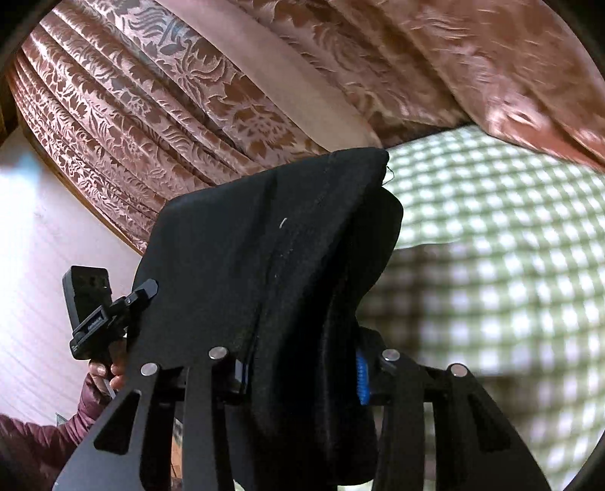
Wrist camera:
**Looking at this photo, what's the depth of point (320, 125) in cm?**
36.4 cm.

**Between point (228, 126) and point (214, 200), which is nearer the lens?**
Point (214, 200).

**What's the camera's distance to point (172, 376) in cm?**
6.7 cm.

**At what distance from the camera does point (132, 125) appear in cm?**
41.8 cm.

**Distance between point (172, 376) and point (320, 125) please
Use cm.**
40.0 cm.

